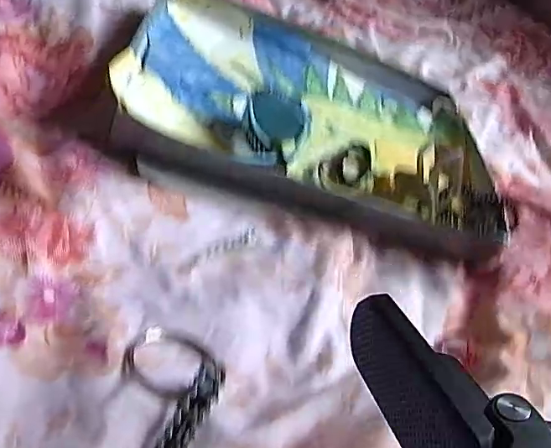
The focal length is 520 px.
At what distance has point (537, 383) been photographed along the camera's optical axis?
29.5 centimetres

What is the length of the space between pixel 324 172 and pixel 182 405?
0.254 m

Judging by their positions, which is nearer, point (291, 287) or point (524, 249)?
point (291, 287)

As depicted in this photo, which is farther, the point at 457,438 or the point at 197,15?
the point at 197,15

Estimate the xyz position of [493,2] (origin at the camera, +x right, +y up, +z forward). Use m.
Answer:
(0.765, 0.676, 1.496)

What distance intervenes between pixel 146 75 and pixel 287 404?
276 mm

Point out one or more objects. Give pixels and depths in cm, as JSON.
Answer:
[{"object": "tray", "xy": [301, 124], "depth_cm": 40.6}]

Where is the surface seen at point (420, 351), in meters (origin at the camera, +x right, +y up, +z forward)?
(0.029, -0.025, 0.095)

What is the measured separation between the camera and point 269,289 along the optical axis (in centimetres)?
31.3

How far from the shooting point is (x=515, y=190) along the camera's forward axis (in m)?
0.538

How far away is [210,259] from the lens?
1.033 feet

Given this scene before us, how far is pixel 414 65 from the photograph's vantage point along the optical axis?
0.898 m

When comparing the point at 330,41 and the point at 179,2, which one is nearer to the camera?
the point at 179,2

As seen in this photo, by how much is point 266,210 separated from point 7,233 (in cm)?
18.4

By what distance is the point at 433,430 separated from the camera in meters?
0.084

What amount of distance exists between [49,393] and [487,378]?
10.04 inches

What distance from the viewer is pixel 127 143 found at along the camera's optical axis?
0.346 meters

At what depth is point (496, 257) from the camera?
0.437m
